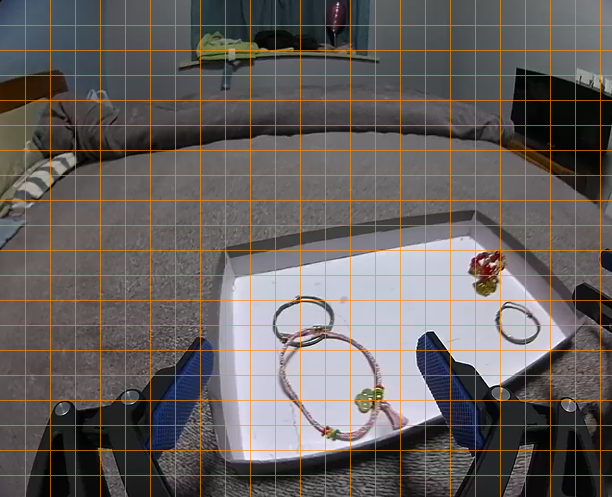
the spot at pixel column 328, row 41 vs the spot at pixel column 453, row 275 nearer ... the spot at pixel column 453, row 275
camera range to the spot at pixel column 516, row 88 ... 111.4 cm
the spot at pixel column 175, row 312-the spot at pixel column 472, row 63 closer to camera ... the spot at pixel column 175, row 312
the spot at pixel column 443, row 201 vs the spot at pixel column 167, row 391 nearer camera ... the spot at pixel column 167, row 391
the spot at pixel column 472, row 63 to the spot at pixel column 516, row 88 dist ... 68.5 cm
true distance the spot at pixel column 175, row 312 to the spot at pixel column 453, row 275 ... 26.8 cm
